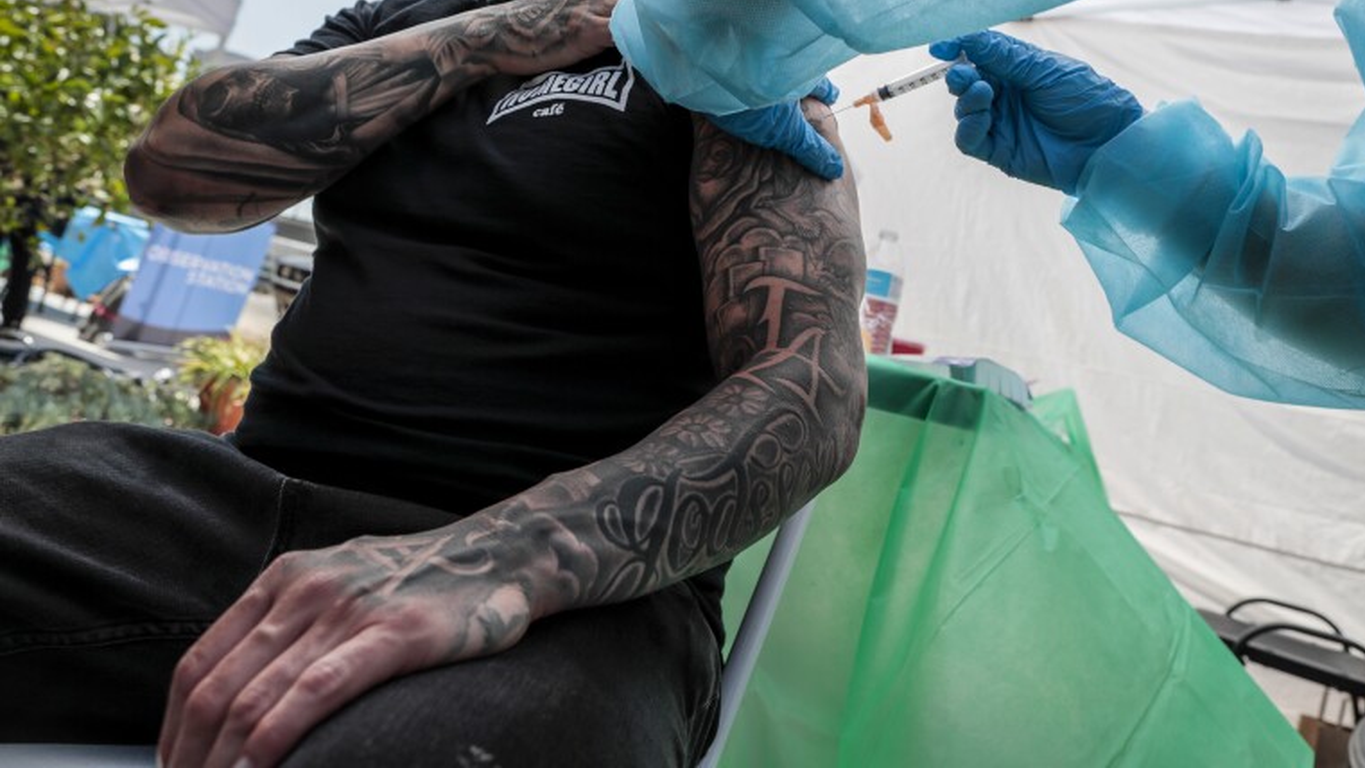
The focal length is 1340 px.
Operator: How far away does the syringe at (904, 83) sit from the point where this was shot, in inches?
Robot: roughly 47 in
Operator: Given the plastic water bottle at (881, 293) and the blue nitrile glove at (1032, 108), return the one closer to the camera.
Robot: the blue nitrile glove
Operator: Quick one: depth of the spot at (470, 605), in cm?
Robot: roughly 75 cm
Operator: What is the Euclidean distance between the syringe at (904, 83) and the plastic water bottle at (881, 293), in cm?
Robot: roughly 80 cm
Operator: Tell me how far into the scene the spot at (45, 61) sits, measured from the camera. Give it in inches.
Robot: roughly 92 in
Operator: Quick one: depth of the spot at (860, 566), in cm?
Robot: roughly 155 cm
